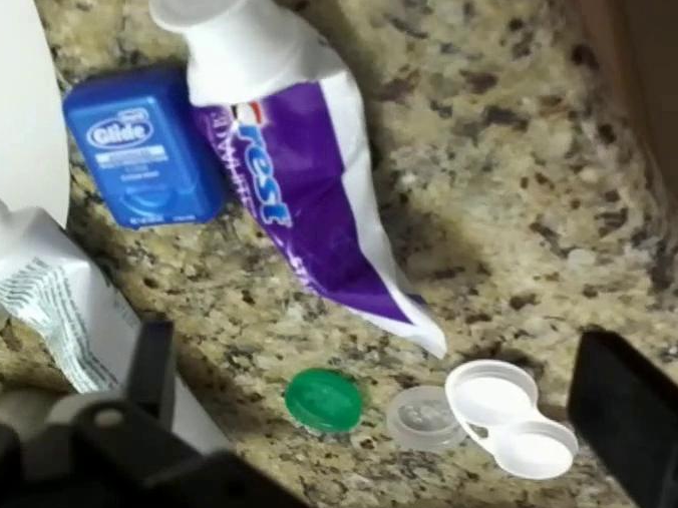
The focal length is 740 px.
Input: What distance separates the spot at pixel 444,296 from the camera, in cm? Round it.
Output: 26 cm
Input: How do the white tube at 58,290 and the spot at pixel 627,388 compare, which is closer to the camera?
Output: the spot at pixel 627,388
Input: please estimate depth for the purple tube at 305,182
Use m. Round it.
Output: 0.22 m
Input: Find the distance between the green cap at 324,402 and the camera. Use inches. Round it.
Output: 12 in
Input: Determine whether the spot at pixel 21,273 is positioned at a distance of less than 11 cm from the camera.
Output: no
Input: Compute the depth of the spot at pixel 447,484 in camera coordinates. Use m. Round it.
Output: 0.33 m
